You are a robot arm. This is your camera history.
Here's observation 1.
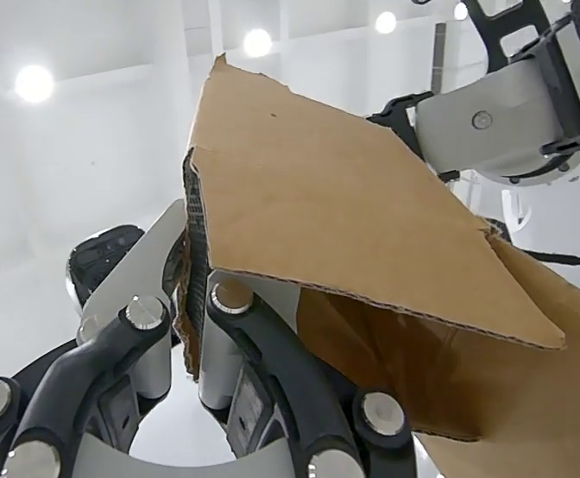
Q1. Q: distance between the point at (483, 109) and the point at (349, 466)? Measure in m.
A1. 0.18m

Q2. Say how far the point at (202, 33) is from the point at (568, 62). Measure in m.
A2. 3.86m

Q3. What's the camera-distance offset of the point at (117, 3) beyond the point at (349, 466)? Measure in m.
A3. 2.98m

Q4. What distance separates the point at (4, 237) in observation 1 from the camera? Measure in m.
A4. 3.15m

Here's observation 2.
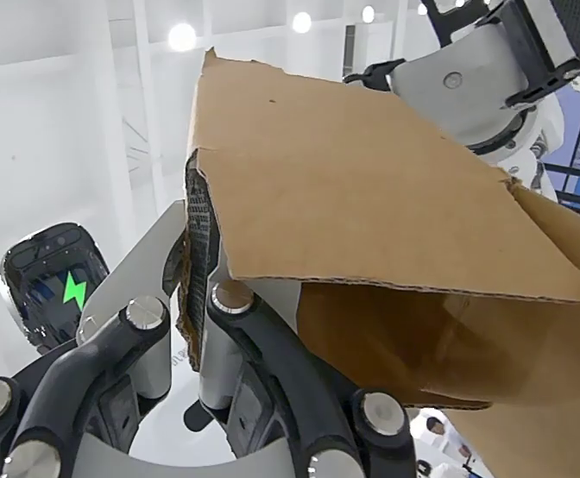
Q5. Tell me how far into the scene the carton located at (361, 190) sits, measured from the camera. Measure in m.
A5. 0.10m

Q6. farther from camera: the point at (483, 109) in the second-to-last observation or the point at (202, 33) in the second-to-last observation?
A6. The point at (202, 33) in the second-to-last observation

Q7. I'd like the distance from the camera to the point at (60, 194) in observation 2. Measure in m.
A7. 3.32m

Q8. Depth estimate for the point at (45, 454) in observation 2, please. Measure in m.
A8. 0.06m

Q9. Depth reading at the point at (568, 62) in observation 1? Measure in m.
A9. 0.16m

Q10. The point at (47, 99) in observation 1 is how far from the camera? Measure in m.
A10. 2.99m

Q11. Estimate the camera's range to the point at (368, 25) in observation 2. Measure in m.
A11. 5.00m

